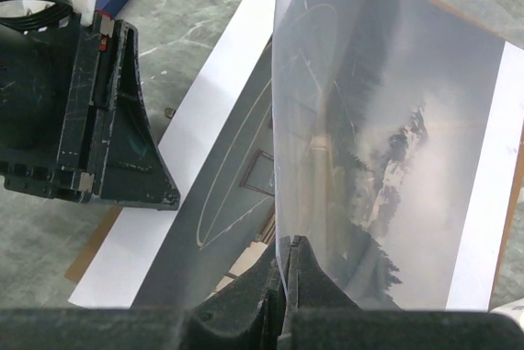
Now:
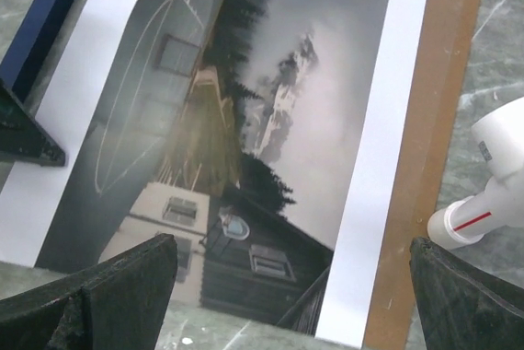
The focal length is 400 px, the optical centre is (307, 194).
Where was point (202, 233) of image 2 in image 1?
hidden
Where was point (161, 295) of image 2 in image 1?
on the gripper
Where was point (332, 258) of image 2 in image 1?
hidden
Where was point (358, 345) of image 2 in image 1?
out of view
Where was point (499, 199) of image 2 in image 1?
out of view
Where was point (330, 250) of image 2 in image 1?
hidden
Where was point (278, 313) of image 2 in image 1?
out of view
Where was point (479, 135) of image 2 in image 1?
out of view
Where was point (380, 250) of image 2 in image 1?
hidden
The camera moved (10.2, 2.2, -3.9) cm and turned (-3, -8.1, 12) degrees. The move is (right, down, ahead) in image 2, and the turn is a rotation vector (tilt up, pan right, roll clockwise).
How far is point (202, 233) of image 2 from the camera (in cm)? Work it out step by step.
Match in image 1: hidden, so can't triangulate
Depth by eye ~ 33.3 cm
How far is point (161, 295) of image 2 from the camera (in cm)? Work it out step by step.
Match in image 1: it moves with the camera, so can't triangulate
Depth by eye ~ 13.3 cm
